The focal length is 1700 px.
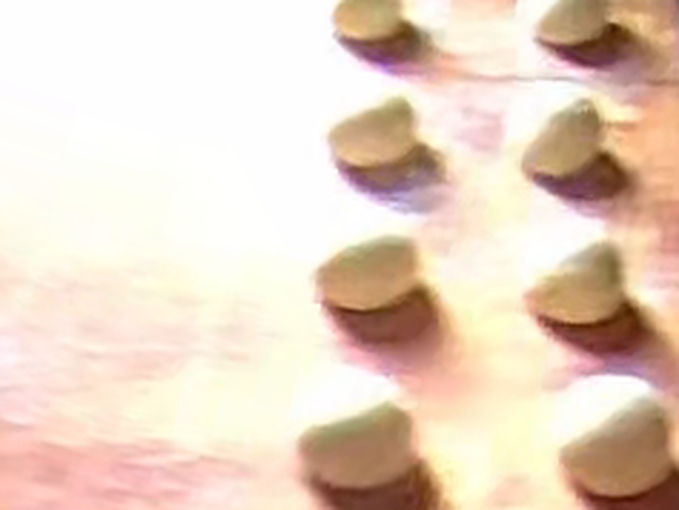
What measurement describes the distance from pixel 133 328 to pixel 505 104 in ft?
0.54

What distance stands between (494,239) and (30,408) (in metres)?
0.15

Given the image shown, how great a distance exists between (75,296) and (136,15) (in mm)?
297

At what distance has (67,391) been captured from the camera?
1.629 ft

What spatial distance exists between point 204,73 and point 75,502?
32.1 centimetres

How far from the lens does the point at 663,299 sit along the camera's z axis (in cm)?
51.9

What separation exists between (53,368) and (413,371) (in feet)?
0.34

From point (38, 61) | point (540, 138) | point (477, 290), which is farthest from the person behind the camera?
point (38, 61)

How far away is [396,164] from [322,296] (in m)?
0.08

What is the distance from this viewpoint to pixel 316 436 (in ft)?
1.52

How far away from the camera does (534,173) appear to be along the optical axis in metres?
0.57

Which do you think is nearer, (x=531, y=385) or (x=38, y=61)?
(x=531, y=385)

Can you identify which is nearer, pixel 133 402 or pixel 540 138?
pixel 133 402

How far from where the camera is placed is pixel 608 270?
52.4 cm

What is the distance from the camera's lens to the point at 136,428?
1.586 feet

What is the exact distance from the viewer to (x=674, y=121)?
0.60 metres

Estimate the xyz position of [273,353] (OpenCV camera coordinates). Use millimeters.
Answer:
(-19, 29, 495)

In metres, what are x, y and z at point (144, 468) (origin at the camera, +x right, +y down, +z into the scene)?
(-0.053, 0.058, 0.471)

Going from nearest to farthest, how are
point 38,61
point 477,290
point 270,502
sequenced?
point 270,502, point 477,290, point 38,61

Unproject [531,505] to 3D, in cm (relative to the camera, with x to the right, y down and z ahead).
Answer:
(5.1, 6.7, 45.5)

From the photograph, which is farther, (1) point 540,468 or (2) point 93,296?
(2) point 93,296

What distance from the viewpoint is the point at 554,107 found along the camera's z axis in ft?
1.92

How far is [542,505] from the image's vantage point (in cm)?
45.3
